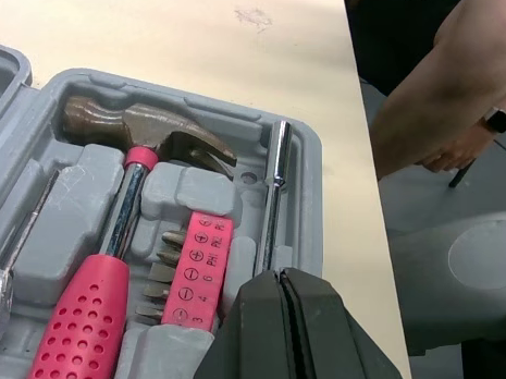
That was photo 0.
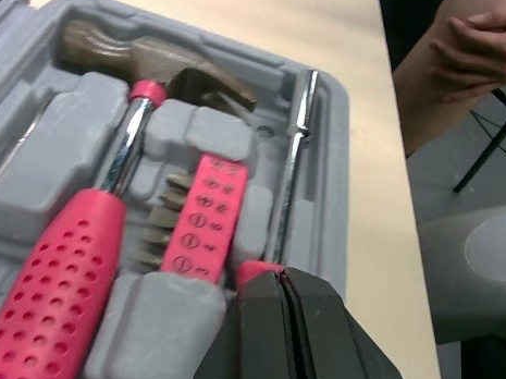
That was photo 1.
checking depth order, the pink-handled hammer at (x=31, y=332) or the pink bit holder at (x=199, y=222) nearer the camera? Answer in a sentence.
Of the pink bit holder at (x=199, y=222) and the pink-handled hammer at (x=31, y=332), the one nearer the lens is the pink-handled hammer.
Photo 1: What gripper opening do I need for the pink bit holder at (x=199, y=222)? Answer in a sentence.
In reality, the pink bit holder at (x=199, y=222) is 1.6 centimetres wide.
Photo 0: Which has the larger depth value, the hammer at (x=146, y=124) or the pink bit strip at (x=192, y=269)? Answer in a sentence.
Seen from the camera, of the hammer at (x=146, y=124) and the pink bit strip at (x=192, y=269) the further one is the hammer.
